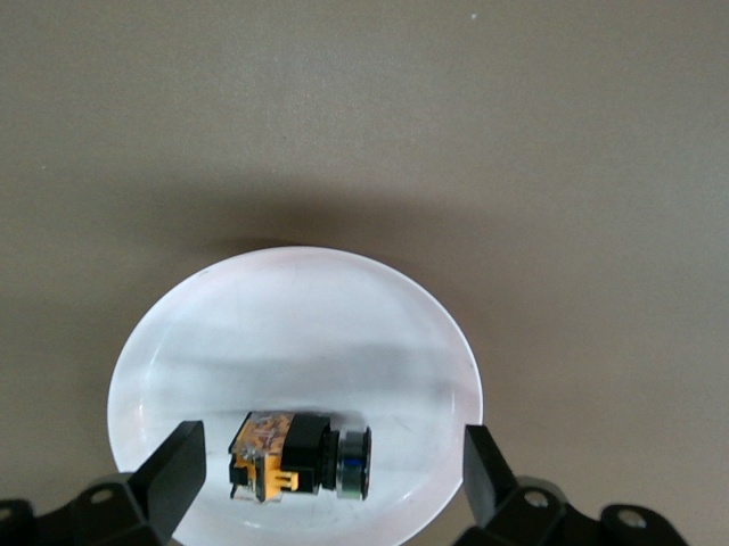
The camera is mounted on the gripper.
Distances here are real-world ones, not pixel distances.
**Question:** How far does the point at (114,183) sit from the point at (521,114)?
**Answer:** Approx. 194mm.

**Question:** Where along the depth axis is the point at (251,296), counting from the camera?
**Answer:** Approx. 217mm.

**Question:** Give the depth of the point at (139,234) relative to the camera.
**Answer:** Approx. 208mm.

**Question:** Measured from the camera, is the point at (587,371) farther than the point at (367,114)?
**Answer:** Yes.

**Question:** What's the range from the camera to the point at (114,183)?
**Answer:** Approx. 202mm.

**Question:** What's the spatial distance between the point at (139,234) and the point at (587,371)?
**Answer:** Approx. 248mm.

